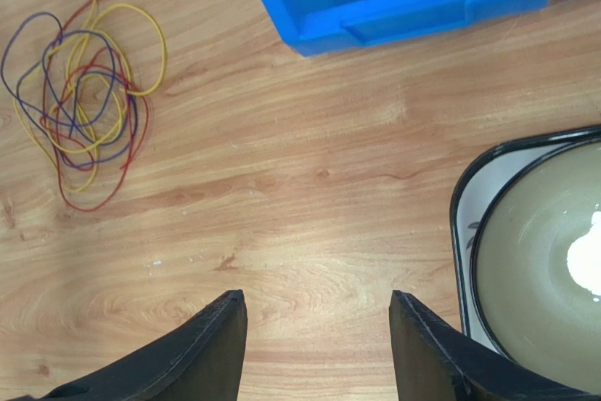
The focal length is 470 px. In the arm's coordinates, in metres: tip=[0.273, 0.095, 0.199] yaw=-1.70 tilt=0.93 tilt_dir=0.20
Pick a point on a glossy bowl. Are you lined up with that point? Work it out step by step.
Glossy bowl: at (535, 293)
Going straight down, the gripper lands at: (428, 265)
Gap right in the image ≈ 0.067 m
Gap up in the image ≈ -0.013 m
Image right, in the arm's axes = (cos(yaw), sin(yaw)) = (cos(-1.70), sin(-1.70)) = (-0.129, -0.992)
Image up, in the arm's axes = (-sin(yaw), cos(yaw)) = (0.992, -0.129)
Move = gap right × image right + gap up × image up = 0.067 × (-0.129, -0.992) + (-0.013) × (0.992, -0.129) = (-0.022, -0.065) m
Target = tip + move = (0.273, 0.095) + (-0.022, -0.065) = (0.251, 0.030) m
Length of the move = √((-0.022)² + (-0.065)²) = 0.069 m
Lined up (within 0.02 m)? 0.069 ≥ 0.02, so no
